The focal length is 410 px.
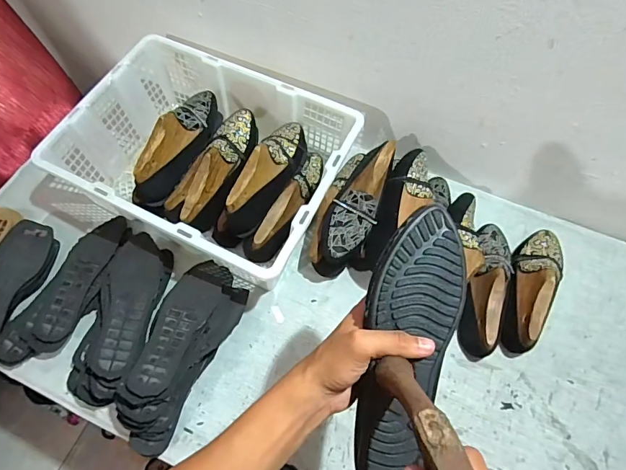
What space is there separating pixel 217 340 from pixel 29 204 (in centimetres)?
50.2

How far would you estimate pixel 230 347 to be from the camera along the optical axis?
68.1cm

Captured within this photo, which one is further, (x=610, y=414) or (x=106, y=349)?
(x=610, y=414)

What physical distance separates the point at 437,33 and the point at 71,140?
0.63 m

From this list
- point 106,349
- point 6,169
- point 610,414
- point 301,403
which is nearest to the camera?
point 301,403

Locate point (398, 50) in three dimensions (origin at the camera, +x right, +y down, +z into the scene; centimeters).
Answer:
(13.3, -29.0, 64.5)

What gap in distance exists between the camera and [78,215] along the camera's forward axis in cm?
78.4

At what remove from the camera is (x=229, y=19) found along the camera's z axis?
722 millimetres

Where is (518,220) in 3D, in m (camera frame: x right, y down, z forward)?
(0.393, -0.027, 0.804)

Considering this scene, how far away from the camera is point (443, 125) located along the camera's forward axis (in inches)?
29.21

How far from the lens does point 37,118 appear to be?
2.960 ft

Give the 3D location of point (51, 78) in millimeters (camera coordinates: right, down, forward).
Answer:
(-618, -368, 924)

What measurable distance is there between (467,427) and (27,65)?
112.4 centimetres

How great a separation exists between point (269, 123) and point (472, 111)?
0.38 metres

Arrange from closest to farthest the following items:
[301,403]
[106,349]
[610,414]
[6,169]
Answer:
1. [301,403]
2. [106,349]
3. [610,414]
4. [6,169]

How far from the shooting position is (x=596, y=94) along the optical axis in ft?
1.93

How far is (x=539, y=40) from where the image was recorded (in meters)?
0.55

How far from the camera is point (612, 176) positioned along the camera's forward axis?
26.83 inches

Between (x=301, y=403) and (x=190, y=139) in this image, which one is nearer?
(x=301, y=403)

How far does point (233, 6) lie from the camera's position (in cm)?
70.0

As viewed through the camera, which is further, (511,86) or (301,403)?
(511,86)

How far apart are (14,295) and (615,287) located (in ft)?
3.45

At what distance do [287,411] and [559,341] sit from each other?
1.886 ft
